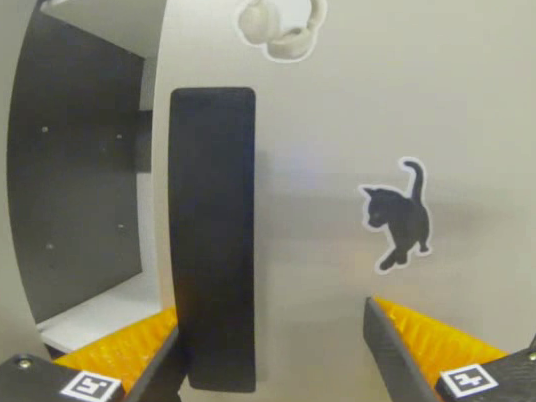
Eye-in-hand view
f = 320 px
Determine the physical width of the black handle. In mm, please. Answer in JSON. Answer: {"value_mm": 31}
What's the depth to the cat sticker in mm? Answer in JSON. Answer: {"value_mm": 140}
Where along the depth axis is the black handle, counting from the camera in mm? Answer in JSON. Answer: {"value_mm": 114}
